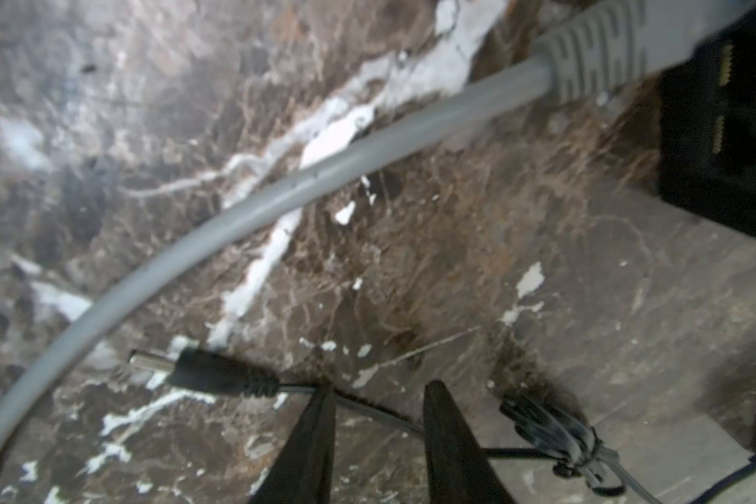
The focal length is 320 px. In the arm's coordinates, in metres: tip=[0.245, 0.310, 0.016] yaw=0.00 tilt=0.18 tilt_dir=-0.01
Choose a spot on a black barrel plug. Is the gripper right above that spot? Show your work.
Black barrel plug: at (217, 374)
Going straight down, the gripper lands at: (374, 382)
Error right in the picture ≈ -0.042 m
Error up in the picture ≈ 0.016 m
Picture right, in the arm's axes = (cos(yaw), sin(yaw)) = (cos(0.00), sin(0.00)) = (1.000, 0.000)
Picture up, in the arm's axes = (-sin(yaw), cos(yaw)) = (0.000, 1.000)
Move = error right × picture right + error up × picture up = -0.042 × (1.000, 0.000) + 0.016 × (0.000, 1.000) = (-0.042, 0.016) m
Goal = tip + move = (0.245, 0.310) + (-0.042, 0.016) = (0.203, 0.326) m
Length of the move = √((-0.042)² + 0.016²) = 0.045 m
Lined up (within 0.02 m)? 0.045 ≥ 0.02, so no
